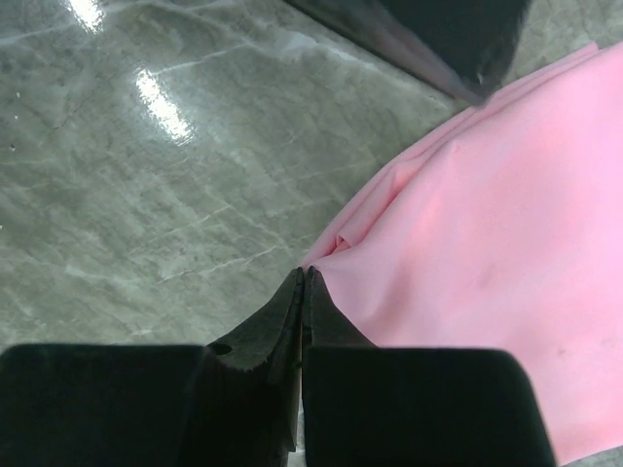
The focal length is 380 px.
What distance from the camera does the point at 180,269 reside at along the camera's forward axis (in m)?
0.215

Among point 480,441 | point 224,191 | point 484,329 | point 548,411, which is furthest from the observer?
point 548,411

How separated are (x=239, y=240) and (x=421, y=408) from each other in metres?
0.189

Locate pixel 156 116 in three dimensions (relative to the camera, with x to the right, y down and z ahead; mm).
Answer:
(-80, -57, 187)

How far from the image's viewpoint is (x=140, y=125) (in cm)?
18.8

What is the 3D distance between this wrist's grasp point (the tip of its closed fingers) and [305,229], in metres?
0.066

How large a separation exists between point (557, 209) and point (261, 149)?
0.522 feet

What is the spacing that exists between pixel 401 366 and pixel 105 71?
0.201 metres

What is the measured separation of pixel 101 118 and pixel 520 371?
0.207 metres

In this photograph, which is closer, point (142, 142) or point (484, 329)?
point (142, 142)

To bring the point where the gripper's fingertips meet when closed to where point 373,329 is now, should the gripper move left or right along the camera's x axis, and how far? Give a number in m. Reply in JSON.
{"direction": "right", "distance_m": 0.036}

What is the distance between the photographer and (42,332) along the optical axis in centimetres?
22.4

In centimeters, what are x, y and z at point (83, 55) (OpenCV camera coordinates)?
(-10.9, -8.2, 17.6)

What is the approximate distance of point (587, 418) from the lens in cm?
25.3

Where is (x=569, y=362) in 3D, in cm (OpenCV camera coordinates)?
(15.7, 8.2, 23.7)

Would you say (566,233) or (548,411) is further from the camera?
(548,411)

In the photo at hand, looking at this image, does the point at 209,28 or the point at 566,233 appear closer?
the point at 209,28

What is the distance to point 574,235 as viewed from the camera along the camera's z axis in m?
0.208

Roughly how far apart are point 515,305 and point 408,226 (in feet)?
0.288

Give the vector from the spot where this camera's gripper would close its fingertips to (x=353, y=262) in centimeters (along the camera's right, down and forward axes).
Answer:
(2.3, -0.3, 4.3)

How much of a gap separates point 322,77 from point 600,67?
0.131 meters

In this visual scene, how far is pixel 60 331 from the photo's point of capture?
224 millimetres

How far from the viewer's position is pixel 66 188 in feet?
0.643

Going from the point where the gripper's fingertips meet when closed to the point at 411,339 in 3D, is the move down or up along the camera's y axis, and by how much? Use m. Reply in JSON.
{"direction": "down", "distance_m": 0.044}

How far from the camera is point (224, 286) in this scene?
0.221 metres

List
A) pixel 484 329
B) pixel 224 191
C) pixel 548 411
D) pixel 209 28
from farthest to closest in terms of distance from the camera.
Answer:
pixel 548 411, pixel 484 329, pixel 224 191, pixel 209 28

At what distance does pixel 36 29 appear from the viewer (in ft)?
0.561
